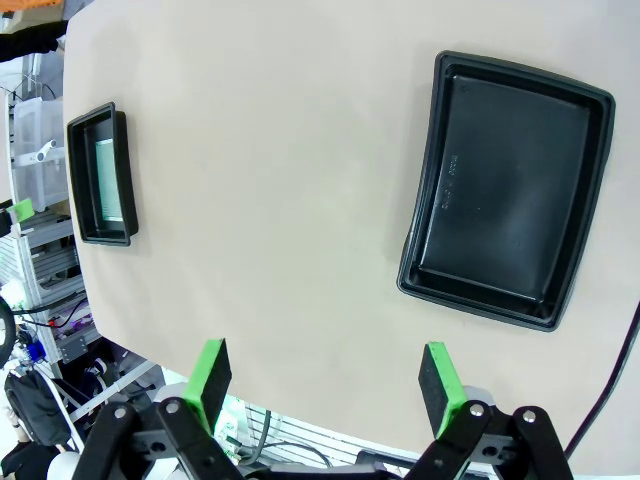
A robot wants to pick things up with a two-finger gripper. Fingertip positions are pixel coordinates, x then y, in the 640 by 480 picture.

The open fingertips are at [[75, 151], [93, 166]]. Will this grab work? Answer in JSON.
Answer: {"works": true}

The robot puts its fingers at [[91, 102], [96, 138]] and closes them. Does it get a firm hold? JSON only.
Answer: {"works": true}

